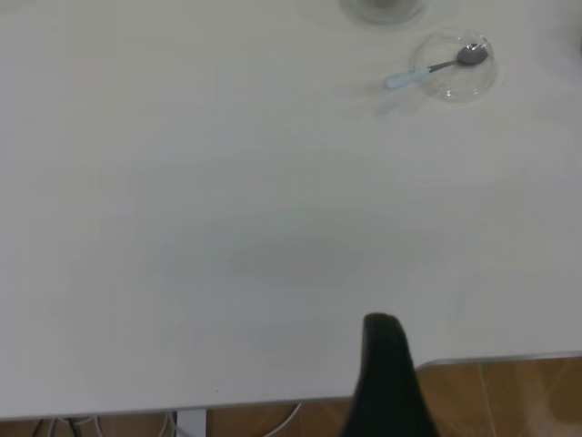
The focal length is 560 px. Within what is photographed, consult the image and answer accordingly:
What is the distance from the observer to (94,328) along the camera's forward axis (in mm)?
474

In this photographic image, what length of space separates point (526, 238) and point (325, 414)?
31.26 inches

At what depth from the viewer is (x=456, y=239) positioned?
1.660ft

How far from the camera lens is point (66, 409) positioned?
0.447 meters

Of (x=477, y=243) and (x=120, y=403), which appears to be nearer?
(x=120, y=403)

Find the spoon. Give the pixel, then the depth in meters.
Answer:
(436, 68), 0.583 meters

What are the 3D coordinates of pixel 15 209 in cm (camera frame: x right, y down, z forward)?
(-26.1, -1.4, 52.1)

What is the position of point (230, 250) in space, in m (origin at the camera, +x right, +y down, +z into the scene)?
(-0.060, 0.023, 0.503)

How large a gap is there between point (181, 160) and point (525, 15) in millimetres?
407

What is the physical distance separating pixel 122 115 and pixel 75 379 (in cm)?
26.0

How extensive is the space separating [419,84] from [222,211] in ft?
0.805

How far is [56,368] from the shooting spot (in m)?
0.460

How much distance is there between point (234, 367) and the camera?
46.0 centimetres

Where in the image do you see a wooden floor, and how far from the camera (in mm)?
[509,401], 1209 mm

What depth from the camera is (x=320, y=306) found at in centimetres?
48.1

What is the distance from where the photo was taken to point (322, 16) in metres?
0.621

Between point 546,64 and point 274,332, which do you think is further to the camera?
point 546,64

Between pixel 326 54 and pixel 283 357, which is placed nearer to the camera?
pixel 283 357

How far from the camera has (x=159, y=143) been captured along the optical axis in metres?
0.551
